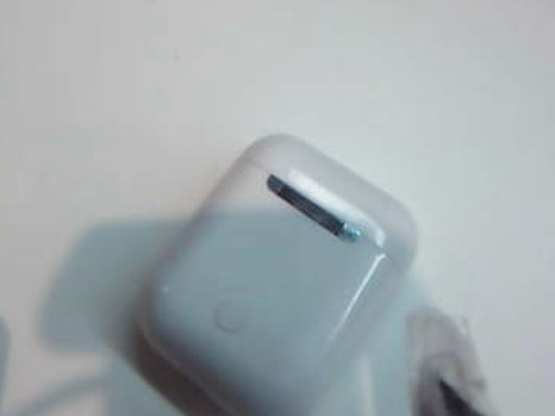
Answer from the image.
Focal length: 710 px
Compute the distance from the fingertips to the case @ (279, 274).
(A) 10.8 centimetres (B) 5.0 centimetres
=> (B)
